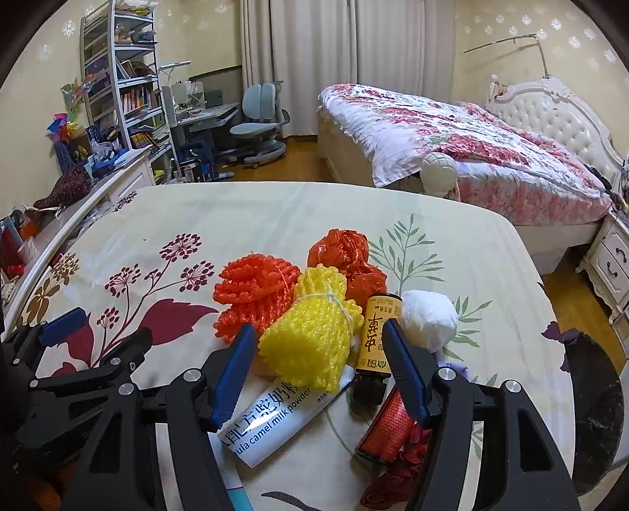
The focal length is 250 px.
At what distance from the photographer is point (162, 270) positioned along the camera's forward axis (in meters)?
0.240

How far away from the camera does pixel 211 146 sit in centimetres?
240.6

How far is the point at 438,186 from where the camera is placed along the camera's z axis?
505mm

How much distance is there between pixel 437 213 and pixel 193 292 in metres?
0.312

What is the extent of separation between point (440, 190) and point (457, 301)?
16.07 inches

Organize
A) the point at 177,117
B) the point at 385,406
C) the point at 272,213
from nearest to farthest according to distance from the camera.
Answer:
the point at 385,406 → the point at 272,213 → the point at 177,117

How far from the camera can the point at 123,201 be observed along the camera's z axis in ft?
1.352

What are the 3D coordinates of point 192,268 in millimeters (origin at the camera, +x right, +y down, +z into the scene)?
(-131, 13, 239)

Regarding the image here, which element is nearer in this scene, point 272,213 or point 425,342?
point 425,342

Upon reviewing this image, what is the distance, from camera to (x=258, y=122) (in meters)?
2.242

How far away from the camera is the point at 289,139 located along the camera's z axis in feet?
8.964

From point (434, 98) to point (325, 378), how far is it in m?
3.425

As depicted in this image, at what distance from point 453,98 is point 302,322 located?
3624mm

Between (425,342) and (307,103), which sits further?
(307,103)

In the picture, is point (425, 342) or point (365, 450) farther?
point (425, 342)

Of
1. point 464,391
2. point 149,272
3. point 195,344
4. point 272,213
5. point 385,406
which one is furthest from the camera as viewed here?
point 272,213

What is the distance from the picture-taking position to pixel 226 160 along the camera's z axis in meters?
2.285

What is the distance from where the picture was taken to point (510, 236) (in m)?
0.268

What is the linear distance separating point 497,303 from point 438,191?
400 millimetres

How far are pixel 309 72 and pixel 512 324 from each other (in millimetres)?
2868

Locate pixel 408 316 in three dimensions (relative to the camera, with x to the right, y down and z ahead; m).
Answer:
(0.060, 0.039, 0.146)

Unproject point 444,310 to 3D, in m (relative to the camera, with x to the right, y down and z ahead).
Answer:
(0.082, 0.034, 0.135)

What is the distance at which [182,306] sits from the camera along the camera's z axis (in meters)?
0.201
